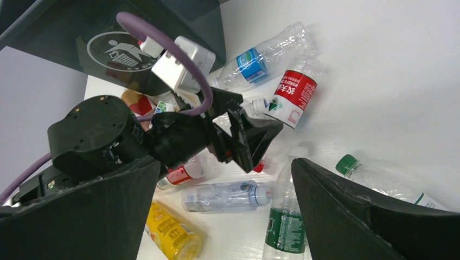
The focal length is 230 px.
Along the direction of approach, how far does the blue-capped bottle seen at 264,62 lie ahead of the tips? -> 314 millimeters
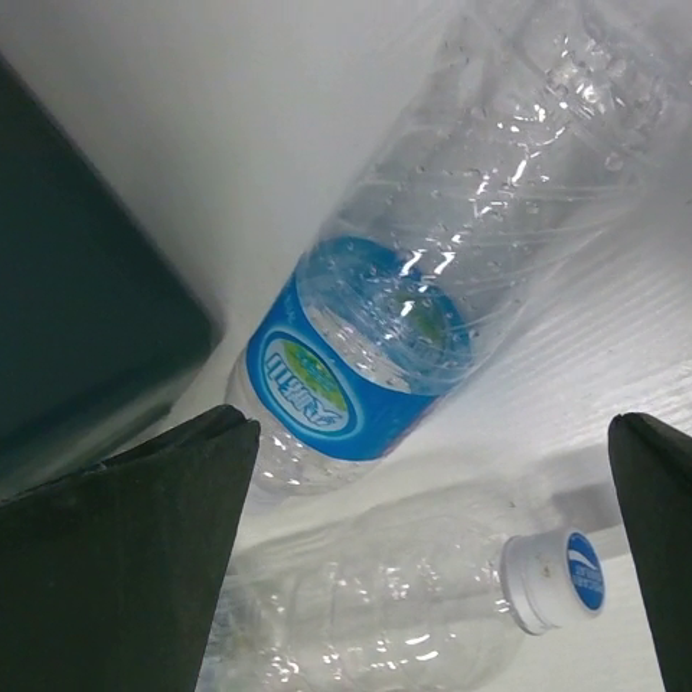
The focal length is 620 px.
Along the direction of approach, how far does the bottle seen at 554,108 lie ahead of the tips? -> 89 millimeters
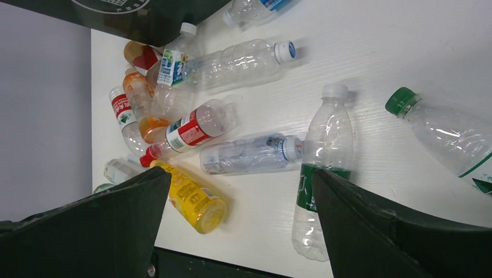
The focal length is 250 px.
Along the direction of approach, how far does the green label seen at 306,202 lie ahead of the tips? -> 57 millimeters
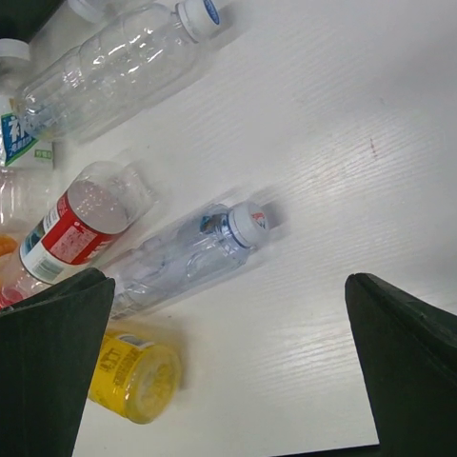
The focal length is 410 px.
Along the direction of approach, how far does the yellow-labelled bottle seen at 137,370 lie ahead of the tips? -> 45 millimeters
